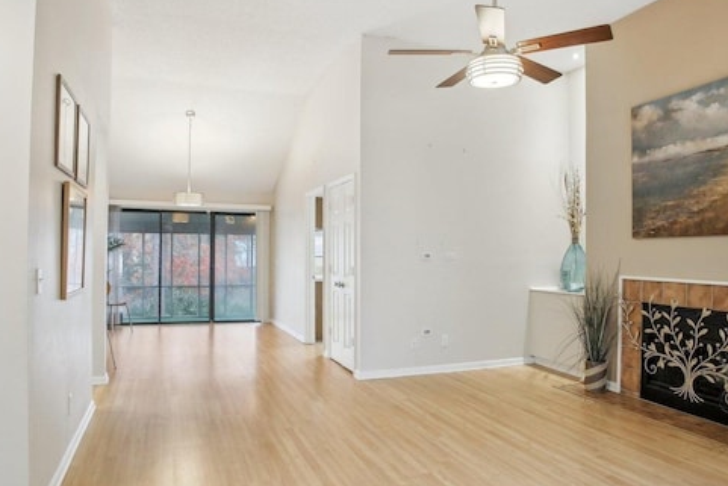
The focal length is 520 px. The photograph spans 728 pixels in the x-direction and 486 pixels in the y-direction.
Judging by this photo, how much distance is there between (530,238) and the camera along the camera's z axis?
6.21 meters

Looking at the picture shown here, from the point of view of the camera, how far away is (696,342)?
4.22 meters

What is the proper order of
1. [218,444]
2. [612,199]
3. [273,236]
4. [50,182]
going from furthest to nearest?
[273,236], [612,199], [218,444], [50,182]

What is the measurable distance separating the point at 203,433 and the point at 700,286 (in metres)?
3.98

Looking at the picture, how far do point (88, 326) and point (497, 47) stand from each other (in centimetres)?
349

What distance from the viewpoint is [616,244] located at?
16.2 ft

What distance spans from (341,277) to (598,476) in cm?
359

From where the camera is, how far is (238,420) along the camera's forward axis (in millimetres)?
3968

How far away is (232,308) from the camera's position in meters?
9.99

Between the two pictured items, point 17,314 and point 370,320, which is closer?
point 17,314

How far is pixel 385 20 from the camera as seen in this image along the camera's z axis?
5.09m

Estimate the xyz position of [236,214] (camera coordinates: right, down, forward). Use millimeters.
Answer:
(-2512, -561, 10102)

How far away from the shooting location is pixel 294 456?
326 centimetres

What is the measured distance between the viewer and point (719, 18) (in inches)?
161

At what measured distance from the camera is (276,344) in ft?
24.2

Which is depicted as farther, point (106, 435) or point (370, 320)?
point (370, 320)

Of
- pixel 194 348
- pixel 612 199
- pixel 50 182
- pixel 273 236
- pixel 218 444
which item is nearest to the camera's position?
pixel 50 182

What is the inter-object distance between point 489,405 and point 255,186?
653 centimetres

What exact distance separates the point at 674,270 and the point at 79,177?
4626 mm

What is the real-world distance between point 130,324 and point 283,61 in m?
5.62

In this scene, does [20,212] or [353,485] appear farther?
[353,485]

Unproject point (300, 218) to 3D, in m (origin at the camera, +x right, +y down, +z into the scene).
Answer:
(-0.98, -0.37, 7.89)

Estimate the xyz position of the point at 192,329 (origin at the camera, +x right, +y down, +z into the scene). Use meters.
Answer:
(-3.00, 1.51, 8.90)
